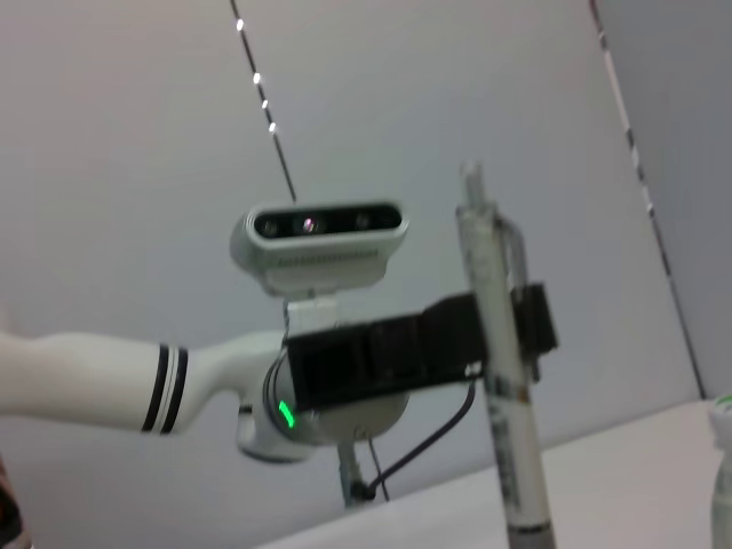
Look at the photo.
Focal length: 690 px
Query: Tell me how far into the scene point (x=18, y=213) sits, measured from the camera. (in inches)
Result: That's 29.6 inches.
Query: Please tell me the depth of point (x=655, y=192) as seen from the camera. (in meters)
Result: Around 0.801 meters.
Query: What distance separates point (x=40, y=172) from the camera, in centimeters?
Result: Its depth is about 75.4 centimeters.
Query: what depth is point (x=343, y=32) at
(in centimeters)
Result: The camera is 78.8 centimeters from point (x=343, y=32).
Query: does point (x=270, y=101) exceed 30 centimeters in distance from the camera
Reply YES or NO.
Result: YES
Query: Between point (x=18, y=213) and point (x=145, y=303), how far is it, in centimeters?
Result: My estimate is 16.3 centimeters.
